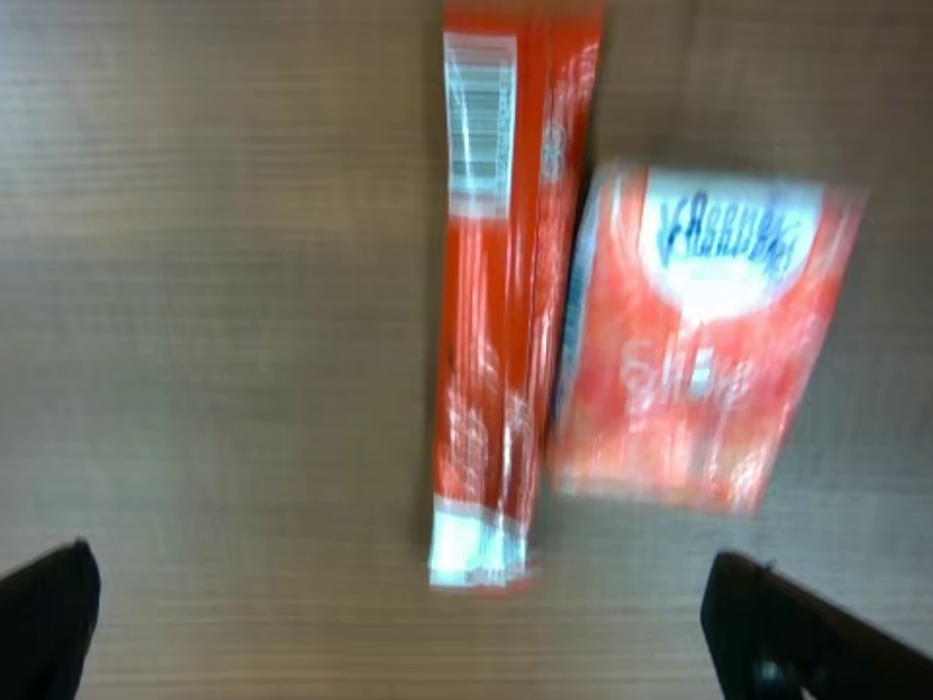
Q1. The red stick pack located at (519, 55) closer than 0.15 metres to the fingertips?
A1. Yes.

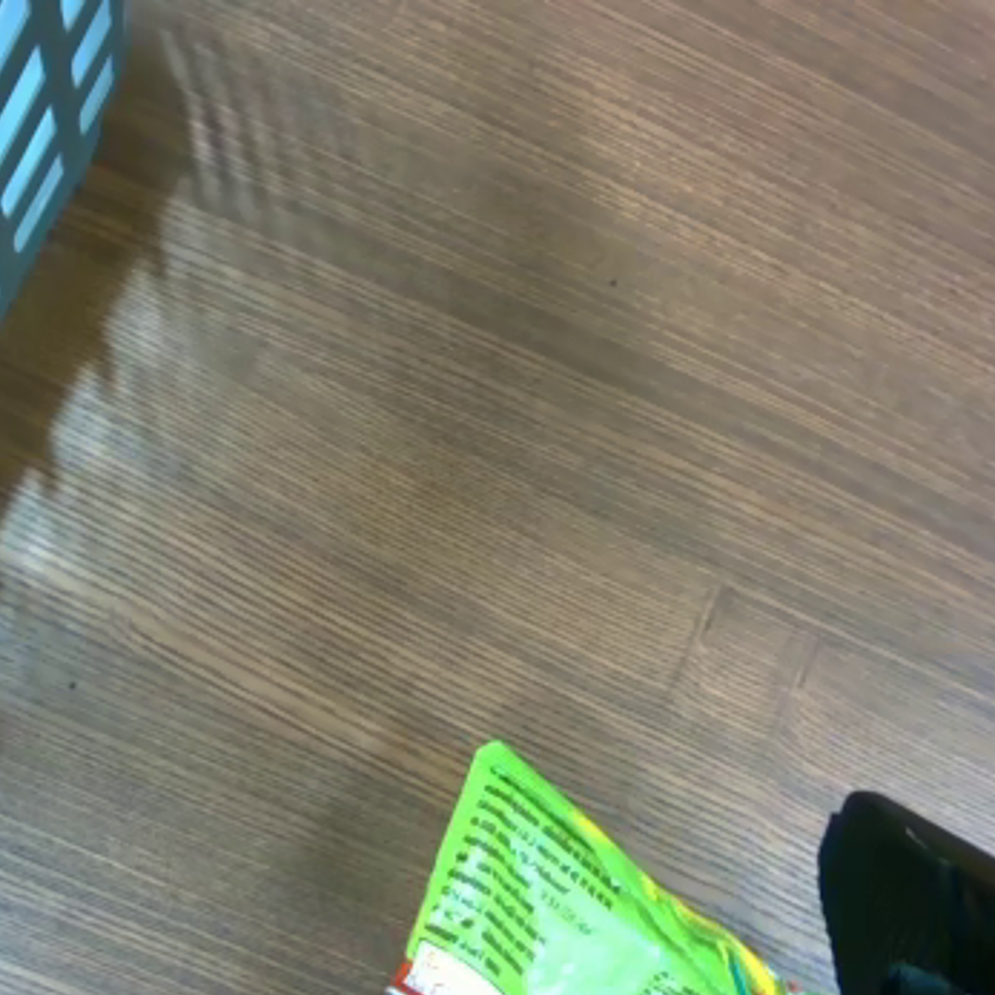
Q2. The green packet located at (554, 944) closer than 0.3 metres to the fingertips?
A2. Yes.

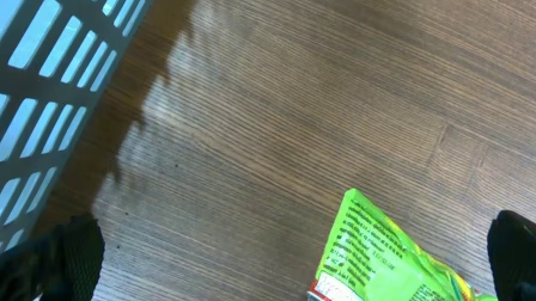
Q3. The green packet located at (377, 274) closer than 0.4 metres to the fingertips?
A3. Yes.

